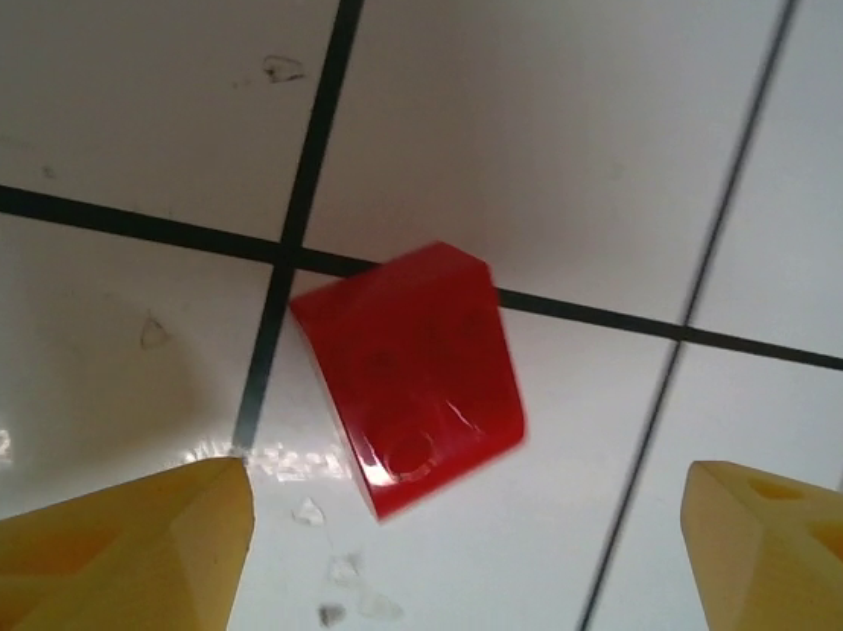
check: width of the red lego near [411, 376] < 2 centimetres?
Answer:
Nope
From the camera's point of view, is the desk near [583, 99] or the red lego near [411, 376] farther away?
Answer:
The desk
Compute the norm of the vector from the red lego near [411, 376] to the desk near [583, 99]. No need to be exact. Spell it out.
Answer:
Seven centimetres
